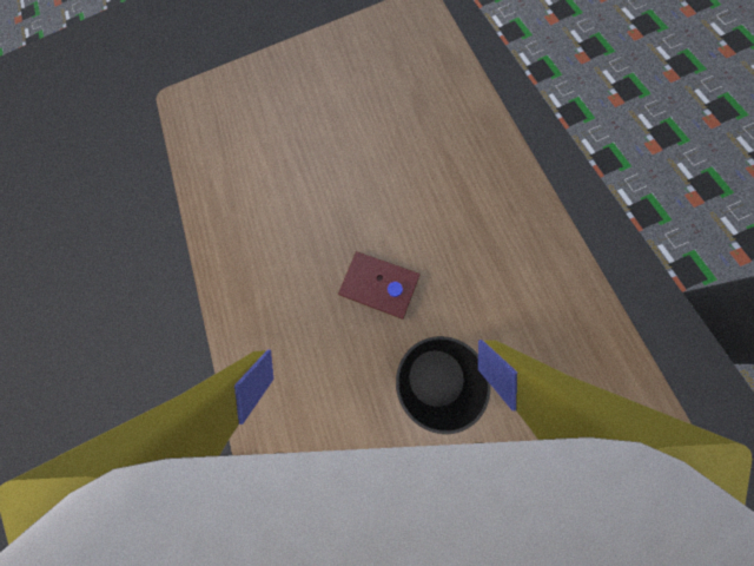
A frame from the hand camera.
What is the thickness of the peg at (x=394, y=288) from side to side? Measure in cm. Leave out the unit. 1.4
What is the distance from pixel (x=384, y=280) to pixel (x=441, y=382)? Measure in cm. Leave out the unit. 11.0
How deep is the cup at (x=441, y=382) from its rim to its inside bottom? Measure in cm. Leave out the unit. 5.3
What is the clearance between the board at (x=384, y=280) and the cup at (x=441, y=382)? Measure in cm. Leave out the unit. 3.3
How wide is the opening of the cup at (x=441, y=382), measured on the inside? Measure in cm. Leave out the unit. 6.6
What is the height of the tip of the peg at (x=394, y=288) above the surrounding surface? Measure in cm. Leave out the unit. 0.6
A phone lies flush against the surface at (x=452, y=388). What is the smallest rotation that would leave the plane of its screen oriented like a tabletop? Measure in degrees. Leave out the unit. 1
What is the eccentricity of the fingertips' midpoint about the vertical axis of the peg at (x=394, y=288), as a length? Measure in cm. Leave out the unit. 6.4
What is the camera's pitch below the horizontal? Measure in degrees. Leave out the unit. 76
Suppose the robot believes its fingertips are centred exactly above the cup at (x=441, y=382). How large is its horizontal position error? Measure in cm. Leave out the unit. 4.5
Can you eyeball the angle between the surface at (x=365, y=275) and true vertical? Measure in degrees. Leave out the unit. 90
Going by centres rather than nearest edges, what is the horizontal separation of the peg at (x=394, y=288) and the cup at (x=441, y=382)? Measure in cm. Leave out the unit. 9.1
